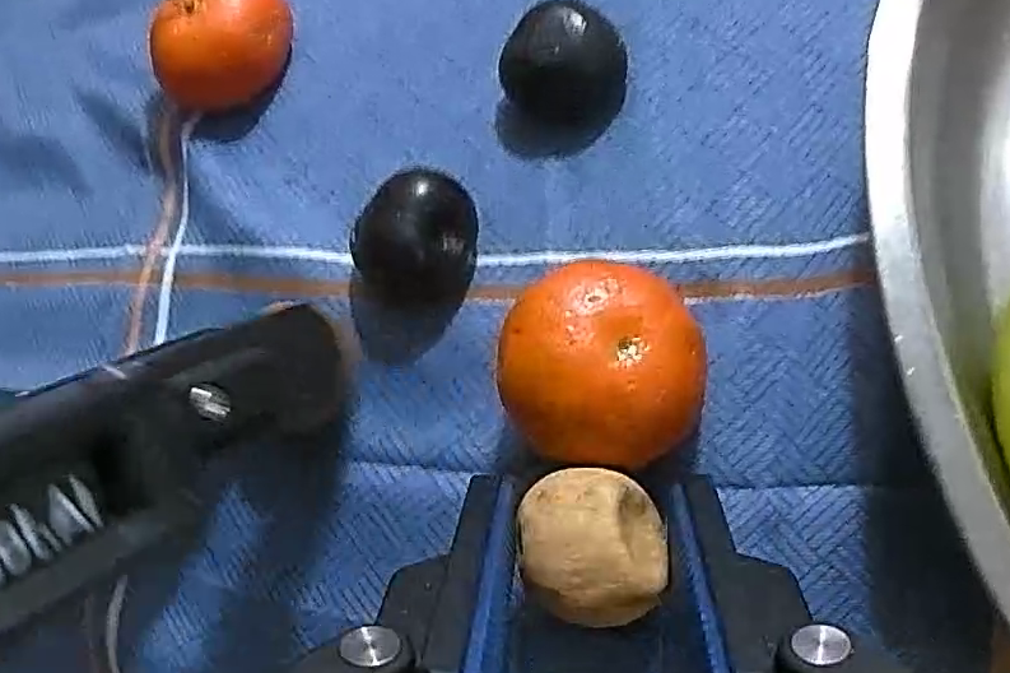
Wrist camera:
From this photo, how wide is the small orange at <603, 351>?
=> 35 millimeters wide.
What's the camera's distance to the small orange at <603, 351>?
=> Roughly 126 millimeters.
